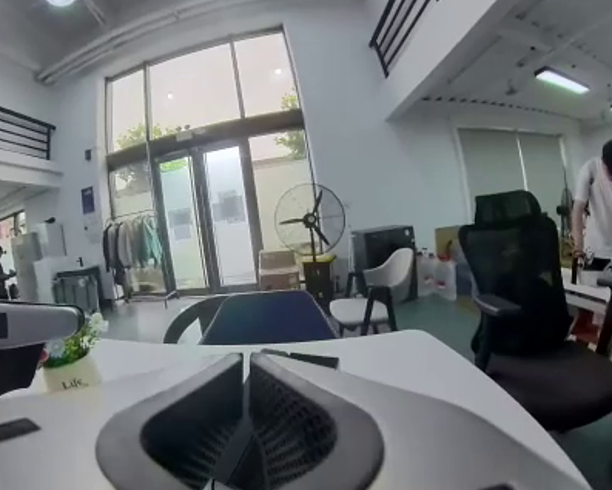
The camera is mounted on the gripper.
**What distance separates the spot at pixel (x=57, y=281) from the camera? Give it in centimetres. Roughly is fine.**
242

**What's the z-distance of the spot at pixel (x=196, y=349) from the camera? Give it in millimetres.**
521

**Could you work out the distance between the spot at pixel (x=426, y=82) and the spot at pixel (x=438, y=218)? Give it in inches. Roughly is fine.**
75

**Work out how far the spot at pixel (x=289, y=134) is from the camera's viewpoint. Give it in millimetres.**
3427

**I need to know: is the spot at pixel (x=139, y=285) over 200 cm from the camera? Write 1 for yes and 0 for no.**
1

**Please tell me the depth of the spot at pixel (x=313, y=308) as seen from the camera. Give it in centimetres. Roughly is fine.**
70

